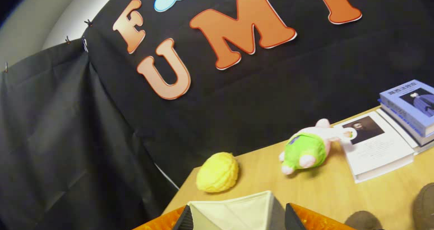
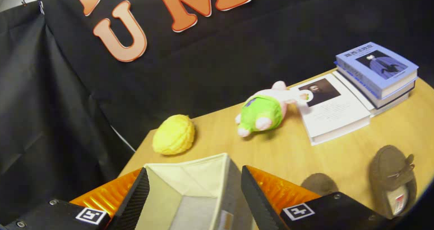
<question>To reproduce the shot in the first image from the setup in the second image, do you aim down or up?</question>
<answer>up</answer>
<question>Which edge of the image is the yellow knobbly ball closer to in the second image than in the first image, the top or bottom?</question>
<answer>top</answer>
